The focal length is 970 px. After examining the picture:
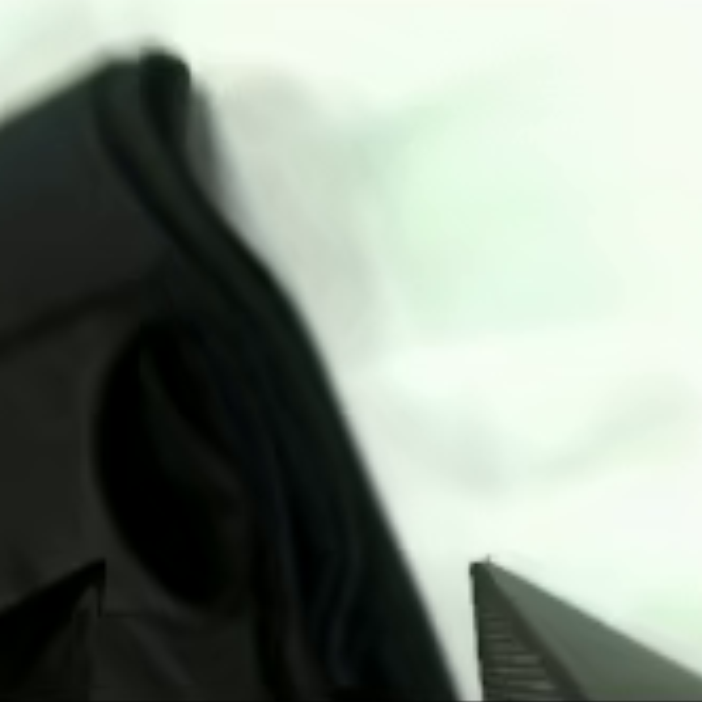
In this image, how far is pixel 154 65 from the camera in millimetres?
213

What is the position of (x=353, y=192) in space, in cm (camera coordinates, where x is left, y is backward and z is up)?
(0.0, -20.2, 3.3)

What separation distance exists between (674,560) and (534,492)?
31mm

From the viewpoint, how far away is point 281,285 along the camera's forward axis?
22.3 centimetres

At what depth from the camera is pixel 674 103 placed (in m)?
0.167

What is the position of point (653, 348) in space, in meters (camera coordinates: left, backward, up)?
(-0.056, -0.186, 0.000)

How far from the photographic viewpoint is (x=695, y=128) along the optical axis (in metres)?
0.167

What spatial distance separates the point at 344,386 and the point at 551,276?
59 millimetres

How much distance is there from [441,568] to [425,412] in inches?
1.71

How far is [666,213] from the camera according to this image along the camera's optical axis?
0.575ft

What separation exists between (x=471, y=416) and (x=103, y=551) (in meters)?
0.107

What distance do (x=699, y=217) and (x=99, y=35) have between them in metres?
0.134

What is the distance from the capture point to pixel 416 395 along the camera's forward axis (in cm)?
21.7

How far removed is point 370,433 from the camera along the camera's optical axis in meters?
0.228

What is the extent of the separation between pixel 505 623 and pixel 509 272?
6.7 cm

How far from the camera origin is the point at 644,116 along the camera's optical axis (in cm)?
17.0

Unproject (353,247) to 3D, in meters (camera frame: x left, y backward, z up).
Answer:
(0.000, -0.208, 0.022)

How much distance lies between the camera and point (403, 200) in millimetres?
198
